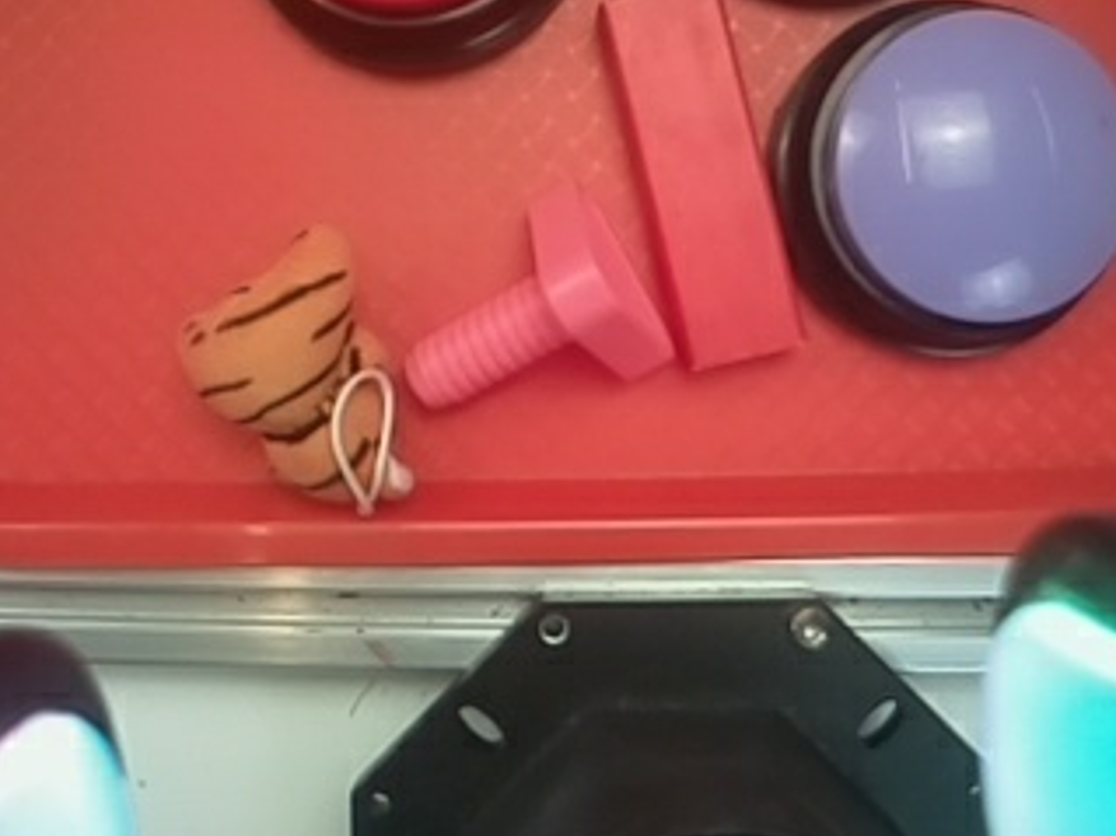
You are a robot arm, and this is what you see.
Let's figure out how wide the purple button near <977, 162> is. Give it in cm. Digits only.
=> 7.6
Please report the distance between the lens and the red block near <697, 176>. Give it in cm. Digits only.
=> 28.3
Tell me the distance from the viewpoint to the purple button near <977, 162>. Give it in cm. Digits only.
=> 26.1
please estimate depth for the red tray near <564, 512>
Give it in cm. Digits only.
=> 28.4
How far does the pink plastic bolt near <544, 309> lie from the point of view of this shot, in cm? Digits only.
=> 28.2
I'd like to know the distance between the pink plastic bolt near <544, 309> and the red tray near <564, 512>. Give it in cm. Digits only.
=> 5.0
